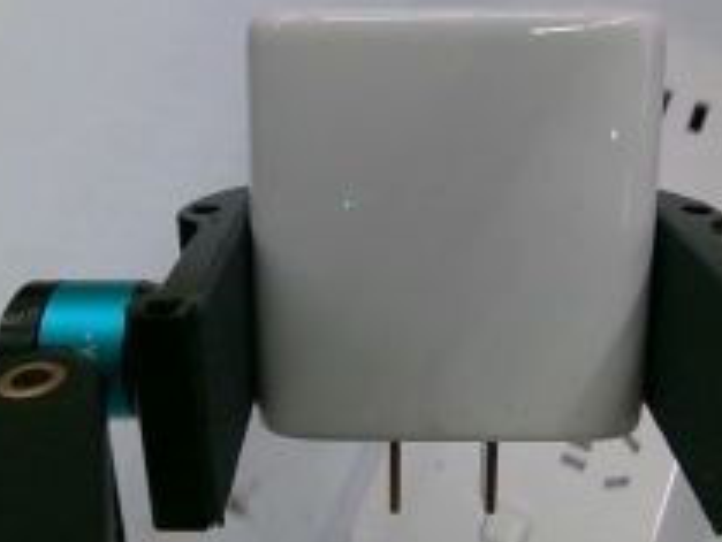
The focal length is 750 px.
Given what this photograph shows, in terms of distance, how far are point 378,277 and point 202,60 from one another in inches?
10.48

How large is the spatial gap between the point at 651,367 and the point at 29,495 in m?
0.067

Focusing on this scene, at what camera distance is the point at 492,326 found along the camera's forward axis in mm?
87

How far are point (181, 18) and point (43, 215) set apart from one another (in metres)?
0.106

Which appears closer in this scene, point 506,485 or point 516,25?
point 516,25

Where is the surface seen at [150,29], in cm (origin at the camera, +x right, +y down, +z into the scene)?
(-9.4, -10.8, 33.3)

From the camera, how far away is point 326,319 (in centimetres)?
8.9

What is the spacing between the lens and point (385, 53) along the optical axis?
83mm

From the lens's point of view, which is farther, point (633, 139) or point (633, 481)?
point (633, 481)

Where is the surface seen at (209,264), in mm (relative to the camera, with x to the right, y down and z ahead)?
(-16, -1, 81)

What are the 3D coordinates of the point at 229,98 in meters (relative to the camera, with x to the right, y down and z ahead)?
(-0.056, -0.074, 0.320)

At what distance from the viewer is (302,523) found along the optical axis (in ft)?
0.862

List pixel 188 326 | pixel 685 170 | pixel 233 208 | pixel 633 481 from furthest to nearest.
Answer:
1. pixel 685 170
2. pixel 633 481
3. pixel 233 208
4. pixel 188 326

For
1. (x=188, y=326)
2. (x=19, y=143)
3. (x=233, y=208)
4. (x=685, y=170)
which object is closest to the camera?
(x=188, y=326)

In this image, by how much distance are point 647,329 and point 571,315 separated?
0.010m

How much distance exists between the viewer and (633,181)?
0.084 meters

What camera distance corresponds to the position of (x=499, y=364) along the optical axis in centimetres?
8.9

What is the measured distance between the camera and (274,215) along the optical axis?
8.8 centimetres

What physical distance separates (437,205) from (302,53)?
2.3 centimetres

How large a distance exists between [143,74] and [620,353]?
11.26 inches

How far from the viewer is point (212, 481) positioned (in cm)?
7.8

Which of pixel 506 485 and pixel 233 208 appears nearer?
pixel 233 208

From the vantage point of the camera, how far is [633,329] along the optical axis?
0.086 meters
